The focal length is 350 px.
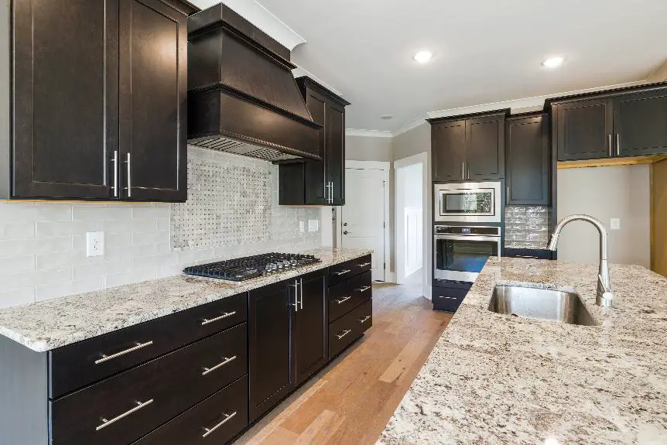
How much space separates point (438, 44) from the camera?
281cm

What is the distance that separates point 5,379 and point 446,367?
1613mm

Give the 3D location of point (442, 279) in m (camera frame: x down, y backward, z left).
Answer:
(0.71, -4.36, -1.36)

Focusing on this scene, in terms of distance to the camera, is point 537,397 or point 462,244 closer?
point 537,397

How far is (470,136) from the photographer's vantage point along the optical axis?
421cm

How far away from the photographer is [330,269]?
2.78 metres

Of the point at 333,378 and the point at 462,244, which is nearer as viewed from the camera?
the point at 333,378

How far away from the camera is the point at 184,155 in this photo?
191 centimetres

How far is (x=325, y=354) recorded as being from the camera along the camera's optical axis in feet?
9.05

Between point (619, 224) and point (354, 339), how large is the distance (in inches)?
127

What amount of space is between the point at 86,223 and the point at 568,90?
464 centimetres

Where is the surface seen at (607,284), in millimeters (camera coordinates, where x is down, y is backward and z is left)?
(244, -1388, -1080)

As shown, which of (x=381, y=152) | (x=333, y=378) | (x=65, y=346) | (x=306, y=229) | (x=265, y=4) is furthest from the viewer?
(x=381, y=152)

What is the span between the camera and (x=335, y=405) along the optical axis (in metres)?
2.35

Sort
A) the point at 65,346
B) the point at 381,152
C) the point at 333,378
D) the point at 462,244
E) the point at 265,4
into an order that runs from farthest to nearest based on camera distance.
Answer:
1. the point at 381,152
2. the point at 462,244
3. the point at 333,378
4. the point at 265,4
5. the point at 65,346

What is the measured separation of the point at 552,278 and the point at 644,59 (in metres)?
2.64

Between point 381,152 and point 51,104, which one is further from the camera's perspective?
point 381,152

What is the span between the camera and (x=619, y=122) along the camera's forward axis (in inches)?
135

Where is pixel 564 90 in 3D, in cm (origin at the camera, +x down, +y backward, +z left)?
(-146, -388, -255)

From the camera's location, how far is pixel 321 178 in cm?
325

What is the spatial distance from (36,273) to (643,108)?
15.7 feet

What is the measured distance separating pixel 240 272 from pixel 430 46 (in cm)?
231

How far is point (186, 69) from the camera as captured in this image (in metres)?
1.91
